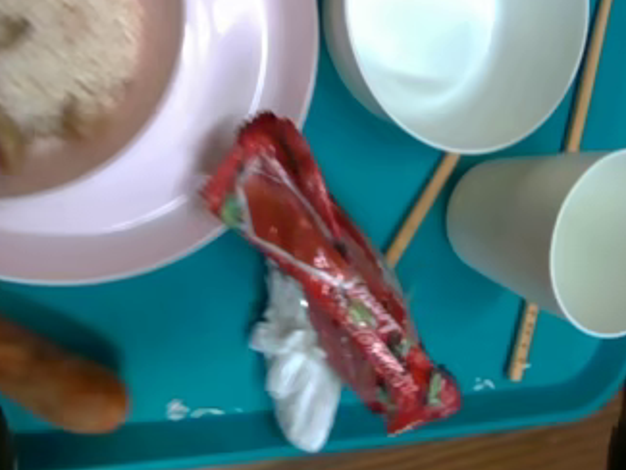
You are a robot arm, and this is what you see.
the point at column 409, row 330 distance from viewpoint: 10 inches
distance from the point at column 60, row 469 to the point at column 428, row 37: 10 inches
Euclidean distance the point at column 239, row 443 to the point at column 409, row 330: 4 inches
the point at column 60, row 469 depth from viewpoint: 10 inches
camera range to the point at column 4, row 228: 9 inches
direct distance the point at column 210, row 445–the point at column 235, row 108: 6 inches
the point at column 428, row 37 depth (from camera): 11 inches
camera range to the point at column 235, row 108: 10 inches
